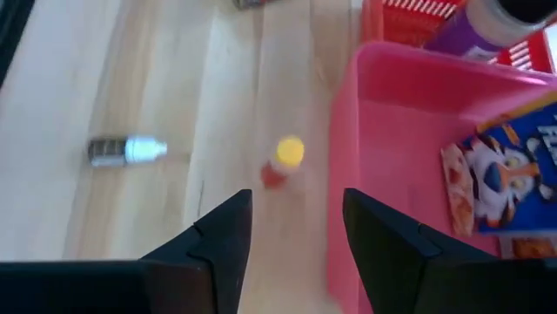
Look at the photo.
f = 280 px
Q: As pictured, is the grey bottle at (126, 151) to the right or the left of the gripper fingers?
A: left
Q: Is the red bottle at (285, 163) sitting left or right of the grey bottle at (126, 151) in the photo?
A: right
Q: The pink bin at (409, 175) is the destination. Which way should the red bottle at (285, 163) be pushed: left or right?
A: right
